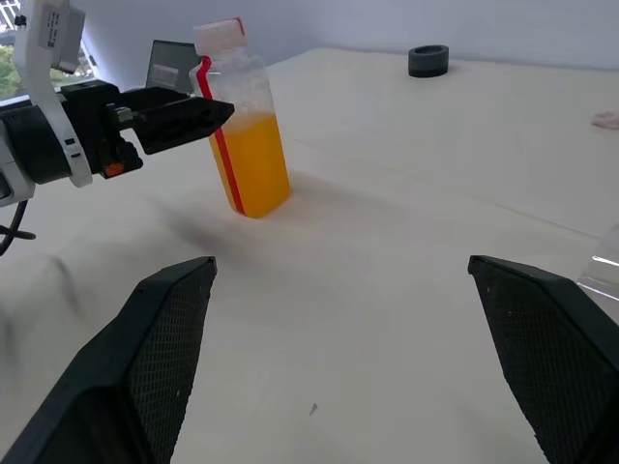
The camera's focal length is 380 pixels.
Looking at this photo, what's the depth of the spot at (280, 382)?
approximately 8.3 in
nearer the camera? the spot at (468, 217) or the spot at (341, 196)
the spot at (468, 217)
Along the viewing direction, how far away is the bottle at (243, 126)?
approximately 12.2 in
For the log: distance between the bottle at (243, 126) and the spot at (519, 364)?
approximately 10.8 in
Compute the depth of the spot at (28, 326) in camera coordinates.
approximately 11.2 in
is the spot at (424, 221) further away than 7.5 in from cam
yes
